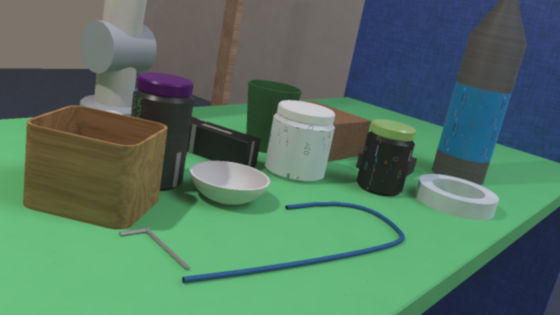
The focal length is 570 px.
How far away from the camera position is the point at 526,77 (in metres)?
1.244

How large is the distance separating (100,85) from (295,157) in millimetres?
317

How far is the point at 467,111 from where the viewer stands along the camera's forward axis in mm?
899

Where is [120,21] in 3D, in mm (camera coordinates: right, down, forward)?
(-226, -193, 808)

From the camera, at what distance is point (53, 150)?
532 millimetres

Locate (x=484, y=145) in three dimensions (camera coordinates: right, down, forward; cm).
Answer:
(32.9, -1.9, 90.8)

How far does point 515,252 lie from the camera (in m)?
1.301

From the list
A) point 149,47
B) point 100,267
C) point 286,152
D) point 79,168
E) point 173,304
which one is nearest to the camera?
point 173,304

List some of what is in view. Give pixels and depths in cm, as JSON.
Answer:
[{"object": "bottle", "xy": [482, 92], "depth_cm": 88.3}, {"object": "jar", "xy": [299, 142], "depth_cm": 75.5}]

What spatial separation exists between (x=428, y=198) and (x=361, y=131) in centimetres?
20.4

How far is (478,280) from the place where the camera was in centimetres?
136.3

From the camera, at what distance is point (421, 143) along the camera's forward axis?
1.151m

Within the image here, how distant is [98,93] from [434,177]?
0.514 metres

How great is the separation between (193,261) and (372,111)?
3.128ft

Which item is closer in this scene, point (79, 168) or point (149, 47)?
point (79, 168)

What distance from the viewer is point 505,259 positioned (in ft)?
4.320

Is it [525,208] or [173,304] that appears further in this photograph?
[525,208]

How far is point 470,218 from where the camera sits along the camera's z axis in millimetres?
763
